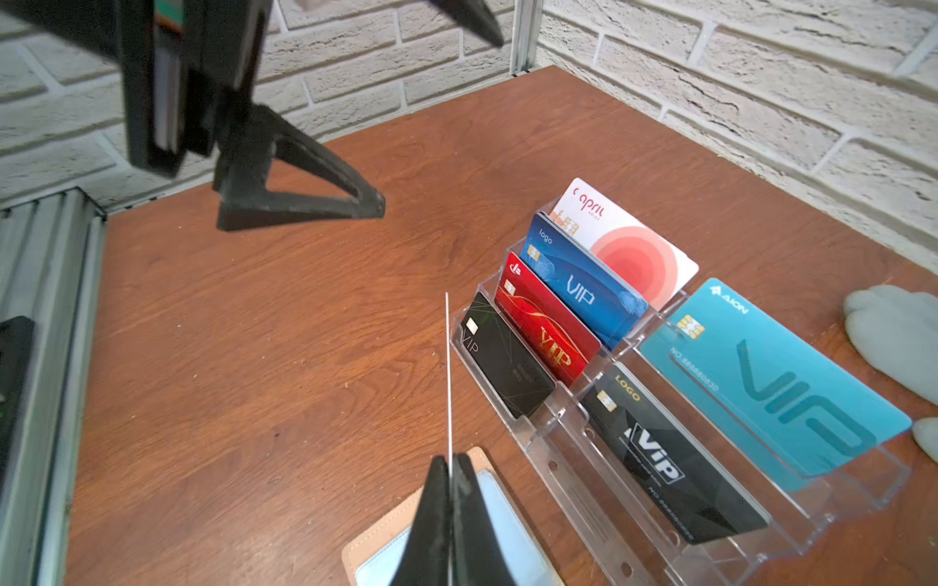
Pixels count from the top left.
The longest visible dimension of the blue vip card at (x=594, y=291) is 90 mm.
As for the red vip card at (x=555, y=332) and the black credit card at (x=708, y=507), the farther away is the red vip card.
